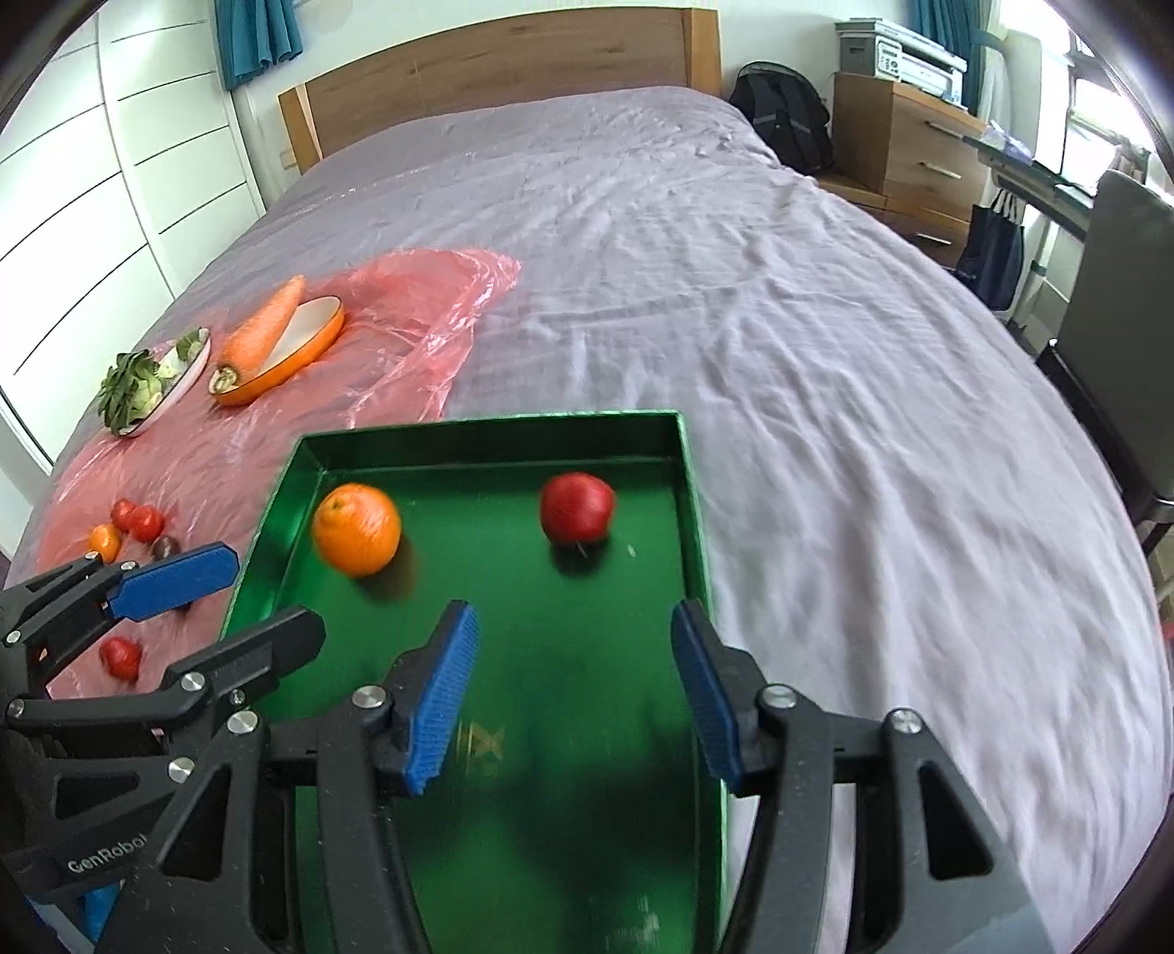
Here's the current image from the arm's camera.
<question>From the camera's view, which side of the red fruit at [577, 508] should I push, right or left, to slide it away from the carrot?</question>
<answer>Left</answer>
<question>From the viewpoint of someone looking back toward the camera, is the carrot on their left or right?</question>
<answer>Right</answer>
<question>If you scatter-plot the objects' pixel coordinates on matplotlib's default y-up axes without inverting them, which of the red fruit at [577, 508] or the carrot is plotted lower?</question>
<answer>The carrot</answer>
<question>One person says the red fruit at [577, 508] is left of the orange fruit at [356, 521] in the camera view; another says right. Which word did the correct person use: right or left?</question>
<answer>Right</answer>
